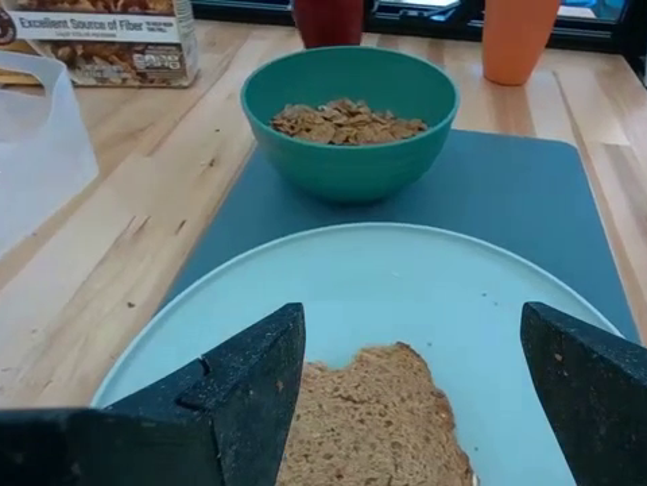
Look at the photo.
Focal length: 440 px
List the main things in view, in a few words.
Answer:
bread, plate, bowl, cereal flakes, mat, cereal box, red and orange containers, wooden table, gripper jaws
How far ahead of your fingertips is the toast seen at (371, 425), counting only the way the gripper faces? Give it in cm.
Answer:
5.6
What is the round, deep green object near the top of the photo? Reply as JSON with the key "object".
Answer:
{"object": "bowl"}
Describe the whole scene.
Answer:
A gripper with dark jaws is held over a light blue plate with a slice of brown bread on it. Behind the plate, a green bowl of cereal flakes sits on a blue-grey mat on a wooden table. A cereal box, a whitish translucent object, and red and orange containers are around the edges.
